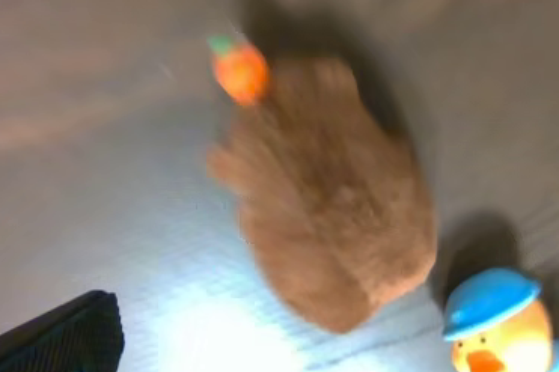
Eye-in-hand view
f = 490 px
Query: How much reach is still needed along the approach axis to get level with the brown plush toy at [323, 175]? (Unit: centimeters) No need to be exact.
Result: 8
